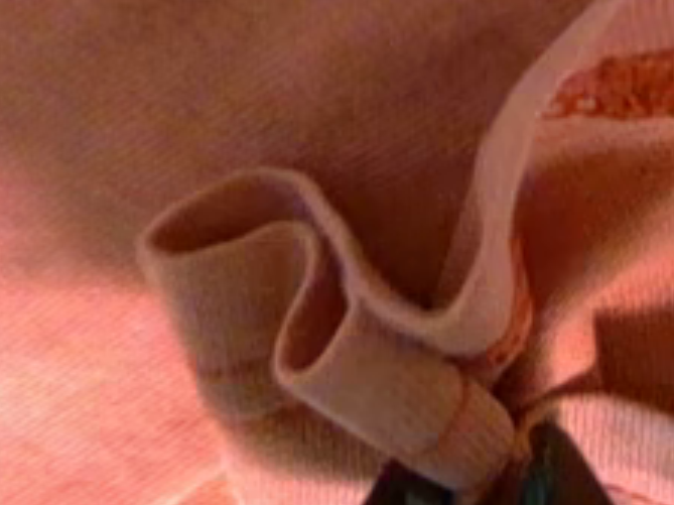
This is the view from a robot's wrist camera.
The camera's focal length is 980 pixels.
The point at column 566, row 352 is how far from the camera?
0.09 metres.
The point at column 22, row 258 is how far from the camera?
0.11 metres.
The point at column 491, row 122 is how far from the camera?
0.09 metres.
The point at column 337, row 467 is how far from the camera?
0.10 metres.
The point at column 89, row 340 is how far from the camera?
0.11 metres.
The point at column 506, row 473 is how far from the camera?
0.09 metres.
